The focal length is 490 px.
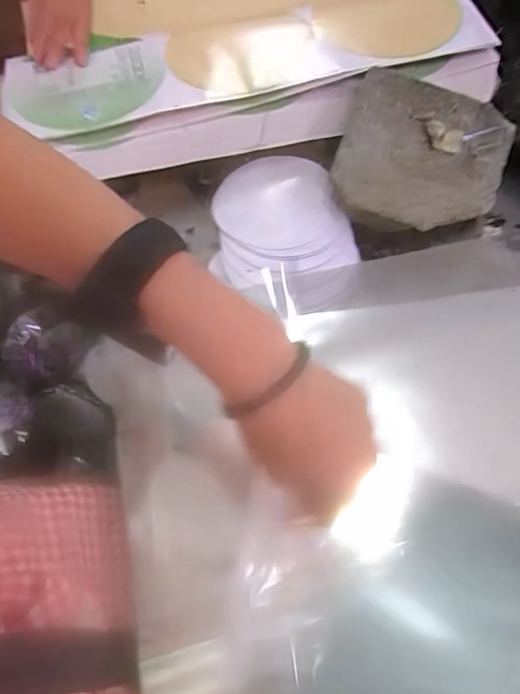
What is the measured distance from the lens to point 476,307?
1.402ft

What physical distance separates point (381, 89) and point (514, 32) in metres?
0.170

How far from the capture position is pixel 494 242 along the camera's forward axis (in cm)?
46.4

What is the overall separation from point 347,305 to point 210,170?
0.197 meters

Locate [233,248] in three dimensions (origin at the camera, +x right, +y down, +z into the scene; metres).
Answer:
(-0.024, -0.090, 0.454)

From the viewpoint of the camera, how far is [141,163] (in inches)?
18.93

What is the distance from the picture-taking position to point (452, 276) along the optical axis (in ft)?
1.442

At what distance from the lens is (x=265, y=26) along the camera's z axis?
547 millimetres

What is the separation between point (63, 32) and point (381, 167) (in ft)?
1.170

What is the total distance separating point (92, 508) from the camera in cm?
36.9

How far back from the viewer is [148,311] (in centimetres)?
23.8

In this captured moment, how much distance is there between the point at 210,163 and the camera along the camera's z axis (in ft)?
1.625

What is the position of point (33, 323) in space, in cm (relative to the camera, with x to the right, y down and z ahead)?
(-38.6, -4.0, 84.4)

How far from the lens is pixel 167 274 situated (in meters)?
0.241

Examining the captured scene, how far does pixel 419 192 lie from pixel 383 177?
36 mm

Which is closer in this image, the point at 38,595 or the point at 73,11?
the point at 38,595

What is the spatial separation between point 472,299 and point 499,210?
114 millimetres

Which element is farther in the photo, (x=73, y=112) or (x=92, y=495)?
(x=73, y=112)

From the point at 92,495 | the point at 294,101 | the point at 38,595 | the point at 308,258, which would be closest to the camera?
the point at 38,595

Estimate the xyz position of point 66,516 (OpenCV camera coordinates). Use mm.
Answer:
(-136, 120, 347)

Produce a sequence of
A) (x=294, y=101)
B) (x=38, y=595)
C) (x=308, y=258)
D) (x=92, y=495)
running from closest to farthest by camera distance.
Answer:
(x=38, y=595)
(x=92, y=495)
(x=308, y=258)
(x=294, y=101)

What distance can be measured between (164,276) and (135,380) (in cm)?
71.1

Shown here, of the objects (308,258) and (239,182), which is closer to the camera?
(308,258)
